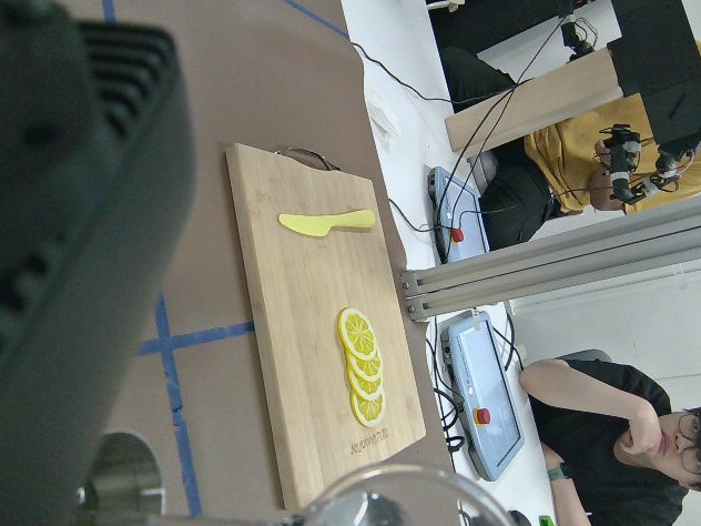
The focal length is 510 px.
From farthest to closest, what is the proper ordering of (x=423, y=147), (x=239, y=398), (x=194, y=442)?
(x=423, y=147), (x=239, y=398), (x=194, y=442)

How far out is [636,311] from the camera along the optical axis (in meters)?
2.24

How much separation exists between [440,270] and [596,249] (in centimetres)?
18.3

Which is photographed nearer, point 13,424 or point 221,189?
point 13,424

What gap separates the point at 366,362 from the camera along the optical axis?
1.766ft

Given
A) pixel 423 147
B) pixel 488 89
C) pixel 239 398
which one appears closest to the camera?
pixel 239 398

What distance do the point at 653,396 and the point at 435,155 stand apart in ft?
2.73

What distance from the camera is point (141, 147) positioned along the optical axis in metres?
0.07

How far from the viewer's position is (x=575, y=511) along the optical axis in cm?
123.2

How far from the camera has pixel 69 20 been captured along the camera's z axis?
0.195 ft

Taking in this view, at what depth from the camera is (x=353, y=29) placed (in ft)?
3.36

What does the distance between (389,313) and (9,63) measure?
0.58 m

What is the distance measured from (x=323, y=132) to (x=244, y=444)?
1.260 ft

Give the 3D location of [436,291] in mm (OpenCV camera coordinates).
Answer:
(111, 37, 662)

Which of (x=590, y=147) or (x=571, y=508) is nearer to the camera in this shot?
(x=571, y=508)

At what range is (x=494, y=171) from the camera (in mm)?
1607

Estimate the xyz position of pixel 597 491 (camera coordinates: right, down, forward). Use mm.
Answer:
(619, 573, 1285)

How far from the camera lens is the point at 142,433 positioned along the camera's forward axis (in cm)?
35.2

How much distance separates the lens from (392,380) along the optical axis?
588mm

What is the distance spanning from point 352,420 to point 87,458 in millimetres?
464

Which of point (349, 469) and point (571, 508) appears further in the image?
point (571, 508)

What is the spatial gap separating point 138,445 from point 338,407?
0.35 meters

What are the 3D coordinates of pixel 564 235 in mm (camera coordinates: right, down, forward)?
(241, -31, 578)
